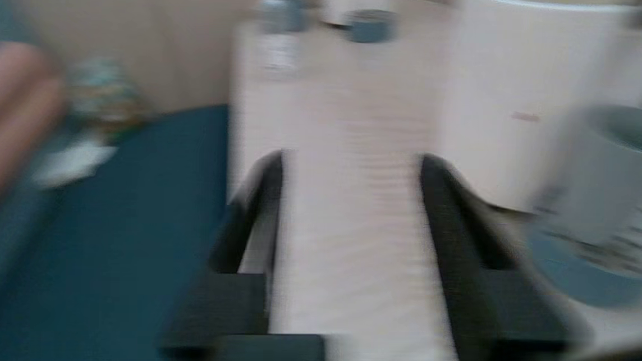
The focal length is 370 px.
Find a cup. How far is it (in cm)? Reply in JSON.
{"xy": [622, 163], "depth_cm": 30.2}
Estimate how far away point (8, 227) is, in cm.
85.7
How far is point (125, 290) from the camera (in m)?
0.734
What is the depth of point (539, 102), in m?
0.362
